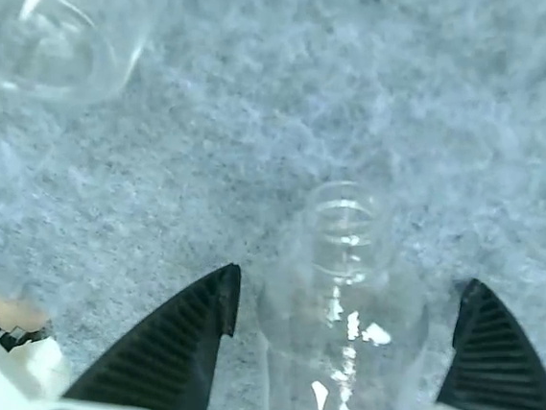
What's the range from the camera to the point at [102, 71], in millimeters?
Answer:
~111 mm
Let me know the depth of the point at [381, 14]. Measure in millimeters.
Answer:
~89 mm
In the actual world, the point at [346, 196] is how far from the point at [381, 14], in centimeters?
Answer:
~4.3 cm
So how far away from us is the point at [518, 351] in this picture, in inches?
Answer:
~3.5 in
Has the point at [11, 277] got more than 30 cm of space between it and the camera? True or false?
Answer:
false
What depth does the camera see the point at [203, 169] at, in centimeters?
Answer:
~11.8 cm
